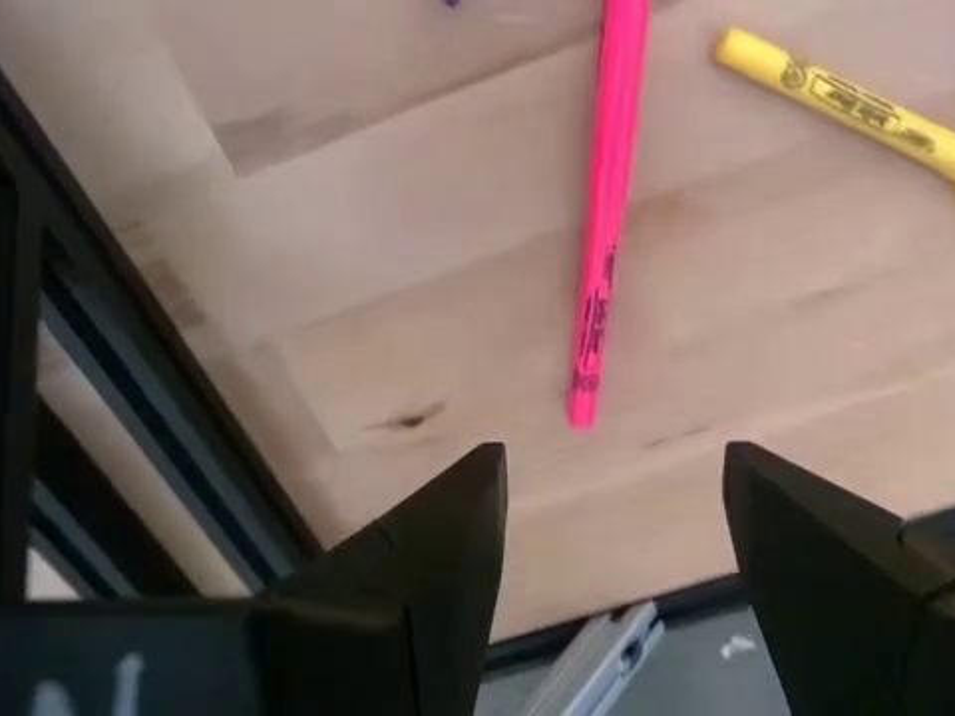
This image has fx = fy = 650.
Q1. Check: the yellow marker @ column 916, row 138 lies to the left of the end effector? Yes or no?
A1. no

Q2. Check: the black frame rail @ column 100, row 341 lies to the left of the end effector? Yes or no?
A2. yes

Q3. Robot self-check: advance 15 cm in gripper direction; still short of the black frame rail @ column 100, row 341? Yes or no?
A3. no

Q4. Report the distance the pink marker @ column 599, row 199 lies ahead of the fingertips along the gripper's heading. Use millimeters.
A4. About 90 mm.

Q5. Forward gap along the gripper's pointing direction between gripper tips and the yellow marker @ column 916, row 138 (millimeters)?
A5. 90 mm in the pointing direction.

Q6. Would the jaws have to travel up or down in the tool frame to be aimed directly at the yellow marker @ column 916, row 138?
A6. Move up.

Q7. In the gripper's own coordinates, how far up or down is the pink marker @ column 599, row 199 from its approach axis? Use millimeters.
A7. Go 37 mm up.

